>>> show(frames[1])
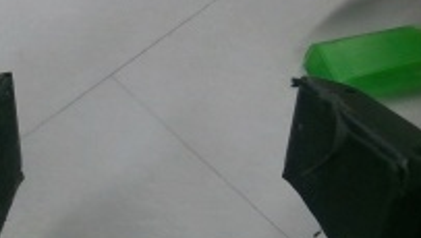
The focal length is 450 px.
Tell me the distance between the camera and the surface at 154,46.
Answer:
7 in
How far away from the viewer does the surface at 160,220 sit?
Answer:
5 in
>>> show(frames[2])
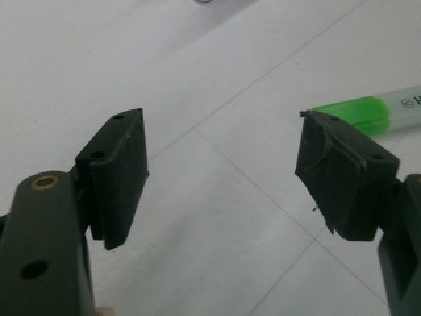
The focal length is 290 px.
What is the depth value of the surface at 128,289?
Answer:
5 in
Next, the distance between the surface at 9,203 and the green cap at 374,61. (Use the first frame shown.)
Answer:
5 in
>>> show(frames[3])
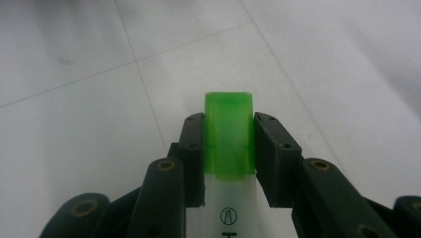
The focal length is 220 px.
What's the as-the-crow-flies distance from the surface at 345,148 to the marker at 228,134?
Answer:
3 in
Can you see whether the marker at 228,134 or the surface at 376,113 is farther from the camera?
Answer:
the surface at 376,113
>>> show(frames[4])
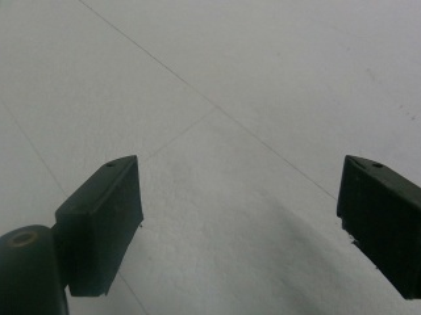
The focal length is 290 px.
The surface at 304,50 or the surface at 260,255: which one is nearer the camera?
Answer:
the surface at 260,255
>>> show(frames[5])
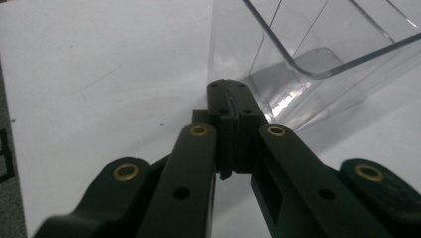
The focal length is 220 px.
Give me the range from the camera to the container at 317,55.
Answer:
8 in
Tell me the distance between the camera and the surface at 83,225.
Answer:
2 in
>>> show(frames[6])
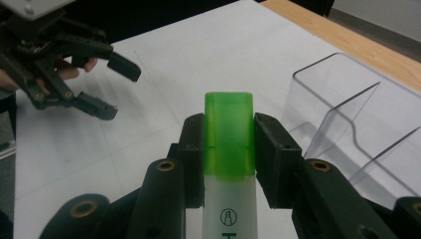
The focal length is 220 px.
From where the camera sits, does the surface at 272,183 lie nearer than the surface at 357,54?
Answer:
yes
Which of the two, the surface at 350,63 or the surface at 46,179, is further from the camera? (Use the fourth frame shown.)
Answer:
the surface at 350,63
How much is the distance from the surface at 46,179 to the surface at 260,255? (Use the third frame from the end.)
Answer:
4 in
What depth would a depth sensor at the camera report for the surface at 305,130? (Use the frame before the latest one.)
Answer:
6 in
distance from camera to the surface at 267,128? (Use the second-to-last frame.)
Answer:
3 in
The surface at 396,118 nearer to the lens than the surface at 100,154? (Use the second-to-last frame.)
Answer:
no
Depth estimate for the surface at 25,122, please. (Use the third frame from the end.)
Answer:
7 in
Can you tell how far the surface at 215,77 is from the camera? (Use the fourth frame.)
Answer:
7 in
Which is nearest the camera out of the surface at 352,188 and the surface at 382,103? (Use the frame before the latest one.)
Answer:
the surface at 352,188
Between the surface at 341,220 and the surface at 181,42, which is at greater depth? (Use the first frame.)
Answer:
the surface at 181,42
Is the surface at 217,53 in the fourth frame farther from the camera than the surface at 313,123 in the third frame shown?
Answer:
yes
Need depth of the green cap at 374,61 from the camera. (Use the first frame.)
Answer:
7 in
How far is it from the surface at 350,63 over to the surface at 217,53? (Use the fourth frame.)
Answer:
3 in
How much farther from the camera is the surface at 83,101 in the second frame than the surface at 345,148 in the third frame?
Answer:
2 in
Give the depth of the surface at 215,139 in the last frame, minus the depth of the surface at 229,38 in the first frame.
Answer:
-4 in
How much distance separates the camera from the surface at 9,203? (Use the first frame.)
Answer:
4 in
